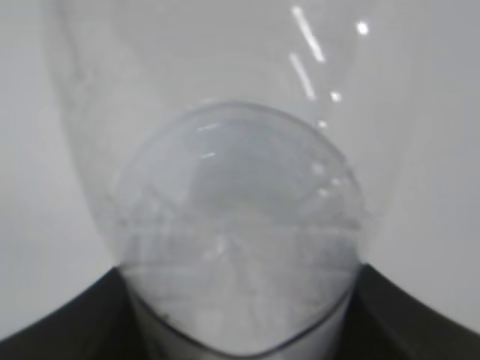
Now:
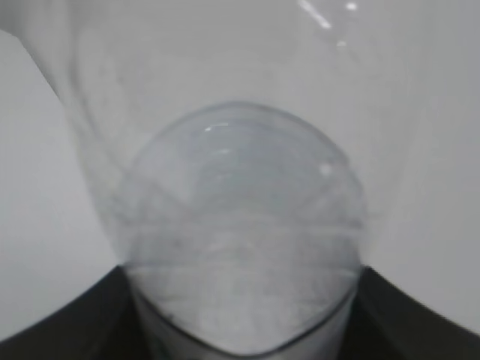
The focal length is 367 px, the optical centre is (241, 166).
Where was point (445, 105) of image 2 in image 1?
[432, 179]
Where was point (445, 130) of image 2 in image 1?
[424, 202]
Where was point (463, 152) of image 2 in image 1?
[433, 226]
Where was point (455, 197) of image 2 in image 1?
[412, 263]
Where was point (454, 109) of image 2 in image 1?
[438, 186]
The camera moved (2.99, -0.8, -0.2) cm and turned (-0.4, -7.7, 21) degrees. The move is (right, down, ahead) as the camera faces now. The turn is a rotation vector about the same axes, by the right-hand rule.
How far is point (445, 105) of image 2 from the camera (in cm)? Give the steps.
Same point in image 1: (432, 179)
Lens distortion: small
Without the rotation = (432, 179) rotated by (0.4, 7.7, -21) degrees = (489, 93)
Parallax in x = 489 − 445 = 44 px
Pixels from centre = 489 − 241 = 248 px
Depth = (focal length × move right − pixels from centre × move ahead) / parallax = (367 × 2.99 − 248 × (-0.2)) / 44 = (1097.33 − (-49.6)) / 44 = 1146.93 / 44 = 26.1 cm
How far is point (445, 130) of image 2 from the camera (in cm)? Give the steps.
Same point in image 1: (424, 202)
Lens distortion: small
Without the rotation = (424, 202) rotated by (0.4, 7.7, -21) degrees = (490, 119)
Parallax in x = 490 − 445 = 45 px
Pixels from centre = 490 − 241 = 249 px
Depth = (focal length × move right − pixels from centre × move ahead) / parallax = (367 × 2.99 − 249 × (-0.2)) / 45 = (1097.33 − (-49.8)) / 45 = 1147.13 / 45 = 25.5 cm
